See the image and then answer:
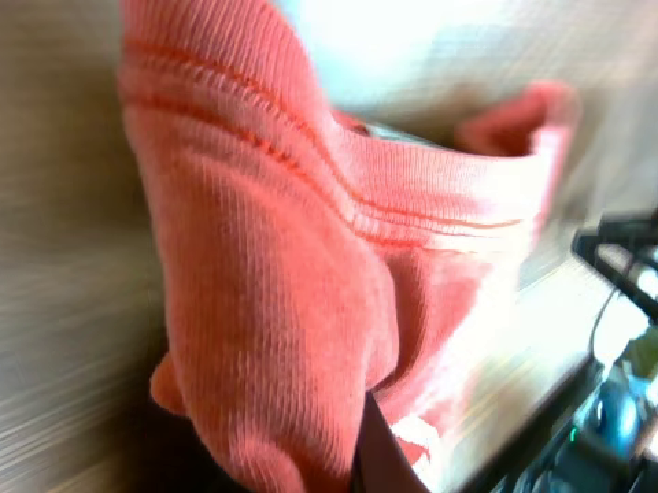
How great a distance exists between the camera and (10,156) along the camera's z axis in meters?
0.088

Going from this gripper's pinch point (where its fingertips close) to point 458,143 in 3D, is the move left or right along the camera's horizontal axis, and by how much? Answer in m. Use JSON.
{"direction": "right", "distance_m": 0.056}

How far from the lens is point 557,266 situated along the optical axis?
0.333 meters

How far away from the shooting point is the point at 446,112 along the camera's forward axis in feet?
0.575

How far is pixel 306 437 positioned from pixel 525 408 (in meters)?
0.437

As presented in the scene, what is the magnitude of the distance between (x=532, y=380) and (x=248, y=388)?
41.0 cm

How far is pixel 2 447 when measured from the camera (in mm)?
109

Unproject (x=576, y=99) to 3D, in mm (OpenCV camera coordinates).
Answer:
(137, -82, 247)

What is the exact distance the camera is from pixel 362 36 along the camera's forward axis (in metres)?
0.134

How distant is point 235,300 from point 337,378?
0.071 feet

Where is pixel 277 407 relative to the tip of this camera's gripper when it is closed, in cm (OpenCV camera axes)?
(-0.6, -0.9, -2.6)

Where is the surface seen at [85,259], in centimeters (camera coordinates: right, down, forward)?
(-5.8, 0.3, 10.6)

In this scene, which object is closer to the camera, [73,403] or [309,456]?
[309,456]

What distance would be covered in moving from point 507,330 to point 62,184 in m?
0.299

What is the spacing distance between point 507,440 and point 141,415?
405mm

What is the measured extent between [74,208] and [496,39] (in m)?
0.166

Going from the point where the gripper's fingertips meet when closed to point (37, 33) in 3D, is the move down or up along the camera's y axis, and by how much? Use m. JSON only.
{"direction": "up", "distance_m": 0.075}

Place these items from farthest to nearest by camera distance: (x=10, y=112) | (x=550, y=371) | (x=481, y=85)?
1. (x=550, y=371)
2. (x=481, y=85)
3. (x=10, y=112)

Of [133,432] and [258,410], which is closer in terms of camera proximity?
[258,410]

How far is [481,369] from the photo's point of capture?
1.009 ft

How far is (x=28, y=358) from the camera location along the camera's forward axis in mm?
106

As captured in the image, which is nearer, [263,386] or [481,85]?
[263,386]

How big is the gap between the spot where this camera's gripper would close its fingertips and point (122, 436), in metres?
0.074

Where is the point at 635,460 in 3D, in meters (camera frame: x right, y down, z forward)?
(0.311, 0.218, 0.450)

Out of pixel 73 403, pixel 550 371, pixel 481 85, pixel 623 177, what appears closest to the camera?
pixel 73 403

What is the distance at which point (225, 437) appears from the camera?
0.068 meters

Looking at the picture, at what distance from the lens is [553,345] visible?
41.3 centimetres
